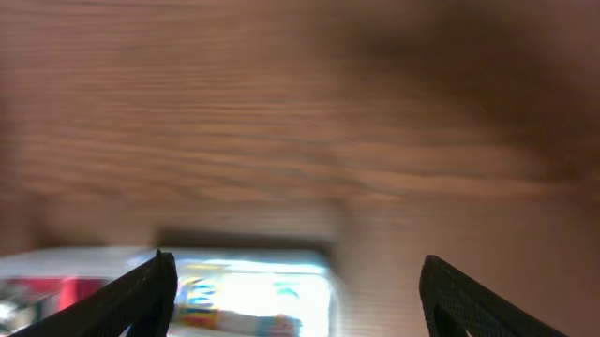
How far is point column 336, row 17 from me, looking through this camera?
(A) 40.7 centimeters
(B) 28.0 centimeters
B
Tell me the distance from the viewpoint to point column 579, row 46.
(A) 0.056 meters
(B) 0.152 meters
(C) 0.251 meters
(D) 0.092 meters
C
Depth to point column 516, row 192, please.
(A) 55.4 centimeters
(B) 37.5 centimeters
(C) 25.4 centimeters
C
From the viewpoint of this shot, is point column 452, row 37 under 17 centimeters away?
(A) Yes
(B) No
B
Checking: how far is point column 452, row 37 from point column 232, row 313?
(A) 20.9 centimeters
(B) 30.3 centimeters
B
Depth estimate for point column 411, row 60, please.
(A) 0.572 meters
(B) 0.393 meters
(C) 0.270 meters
C
